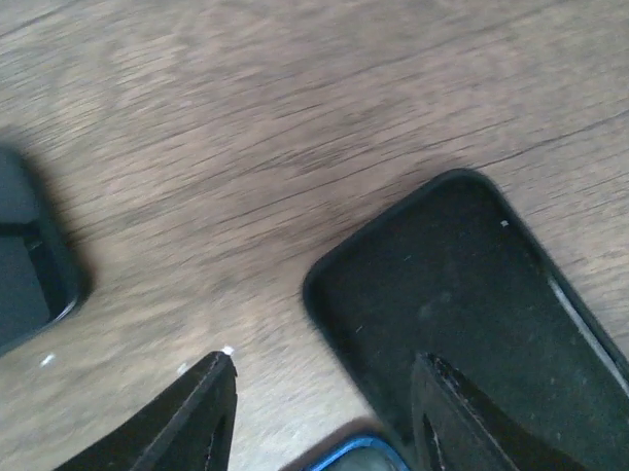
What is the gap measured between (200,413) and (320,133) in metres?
0.102

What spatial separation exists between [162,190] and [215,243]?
28 mm

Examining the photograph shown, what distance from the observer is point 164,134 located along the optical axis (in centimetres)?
14.8

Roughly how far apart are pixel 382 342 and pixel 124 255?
0.100m

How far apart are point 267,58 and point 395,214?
7.3 cm

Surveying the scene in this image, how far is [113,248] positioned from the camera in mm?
151

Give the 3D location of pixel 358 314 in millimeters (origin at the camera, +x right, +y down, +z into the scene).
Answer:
(15, 27, 137)

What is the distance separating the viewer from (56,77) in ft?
0.497

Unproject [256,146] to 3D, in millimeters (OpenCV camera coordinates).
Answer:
(-21, -32, 145)

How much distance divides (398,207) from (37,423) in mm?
159

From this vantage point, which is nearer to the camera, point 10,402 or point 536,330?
point 536,330

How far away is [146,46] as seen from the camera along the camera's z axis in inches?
5.84

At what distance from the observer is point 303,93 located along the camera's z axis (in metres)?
0.144

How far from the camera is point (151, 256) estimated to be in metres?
0.149

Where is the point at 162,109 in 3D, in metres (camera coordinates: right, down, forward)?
(-0.057, -0.047, 0.148)

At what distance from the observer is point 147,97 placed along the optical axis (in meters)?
0.149

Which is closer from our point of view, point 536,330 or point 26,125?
point 536,330

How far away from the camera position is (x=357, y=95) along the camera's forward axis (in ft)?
0.466

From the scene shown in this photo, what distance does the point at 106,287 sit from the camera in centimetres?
15.1

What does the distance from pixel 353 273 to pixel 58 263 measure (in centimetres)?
10.5
